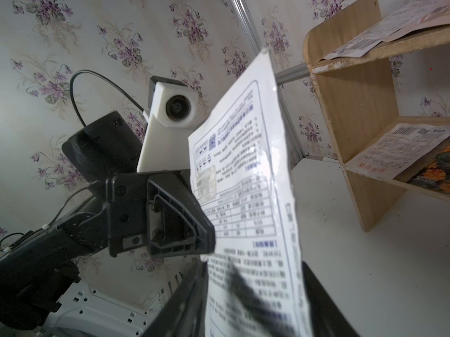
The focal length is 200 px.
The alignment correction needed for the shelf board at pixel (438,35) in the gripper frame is nineteen centimetres to the right and ten centimetres up.
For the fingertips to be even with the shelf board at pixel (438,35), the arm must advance seventeen centimetres.
